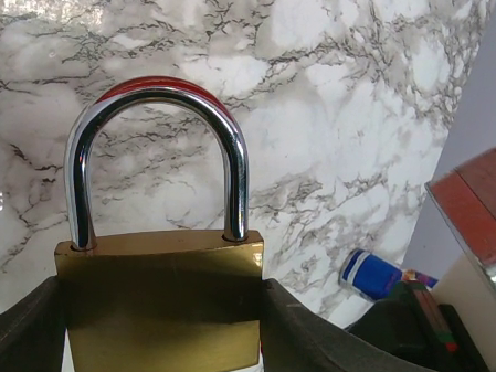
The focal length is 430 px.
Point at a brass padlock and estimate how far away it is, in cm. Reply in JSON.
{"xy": [165, 301], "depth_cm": 13.9}
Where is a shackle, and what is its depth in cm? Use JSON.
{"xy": [145, 89], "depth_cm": 11.8}
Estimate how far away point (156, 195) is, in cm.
26.6
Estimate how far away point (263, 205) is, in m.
0.347
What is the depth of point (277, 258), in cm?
39.2
